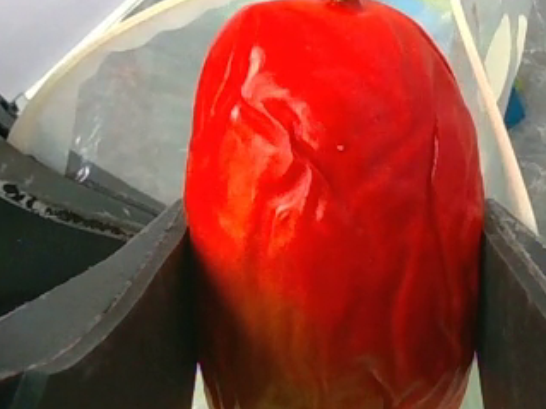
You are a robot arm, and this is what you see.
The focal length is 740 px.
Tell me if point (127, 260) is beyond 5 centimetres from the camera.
Yes.
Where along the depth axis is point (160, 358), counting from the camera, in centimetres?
10.9 centimetres.
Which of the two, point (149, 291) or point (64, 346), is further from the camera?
Point (149, 291).
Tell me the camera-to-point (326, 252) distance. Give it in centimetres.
11.0 centimetres.
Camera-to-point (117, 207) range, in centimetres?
16.8 centimetres.
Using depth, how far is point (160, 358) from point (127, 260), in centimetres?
1.5 centimetres.
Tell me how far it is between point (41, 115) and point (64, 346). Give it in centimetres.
9.6 centimetres.
